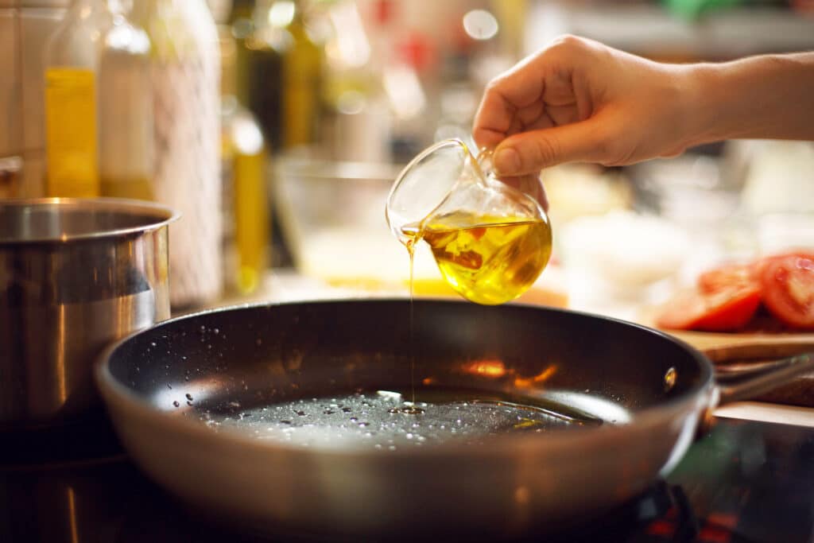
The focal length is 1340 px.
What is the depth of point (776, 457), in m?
0.636
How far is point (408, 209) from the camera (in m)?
0.720
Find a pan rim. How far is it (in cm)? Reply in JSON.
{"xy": [445, 448], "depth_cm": 48.7}
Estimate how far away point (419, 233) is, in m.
0.695
